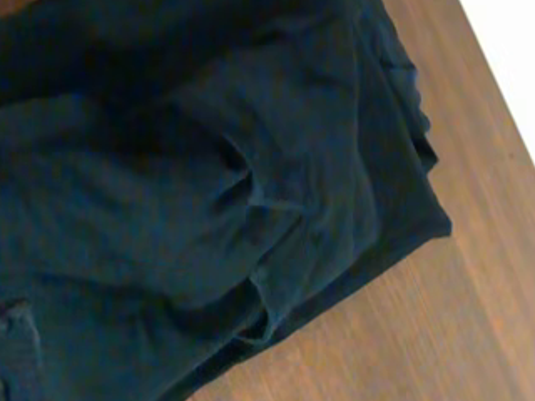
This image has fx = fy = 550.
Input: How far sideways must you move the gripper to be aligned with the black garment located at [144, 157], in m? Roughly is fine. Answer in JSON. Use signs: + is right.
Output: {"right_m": -0.08}
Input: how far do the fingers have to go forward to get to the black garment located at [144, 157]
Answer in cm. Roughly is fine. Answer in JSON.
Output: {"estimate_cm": 16}
